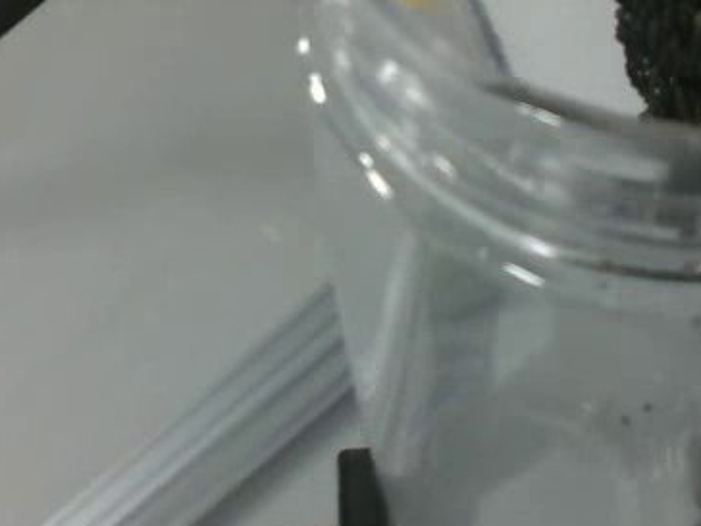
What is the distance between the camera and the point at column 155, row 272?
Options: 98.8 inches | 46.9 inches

46.9 inches

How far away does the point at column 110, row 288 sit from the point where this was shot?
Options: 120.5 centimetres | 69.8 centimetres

120.5 centimetres

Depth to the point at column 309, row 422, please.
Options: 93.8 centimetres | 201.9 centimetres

93.8 centimetres

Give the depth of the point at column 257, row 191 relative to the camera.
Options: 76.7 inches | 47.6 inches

47.6 inches

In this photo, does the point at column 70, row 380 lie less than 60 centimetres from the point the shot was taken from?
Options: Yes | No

No

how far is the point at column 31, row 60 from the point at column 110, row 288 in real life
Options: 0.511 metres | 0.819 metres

0.511 metres

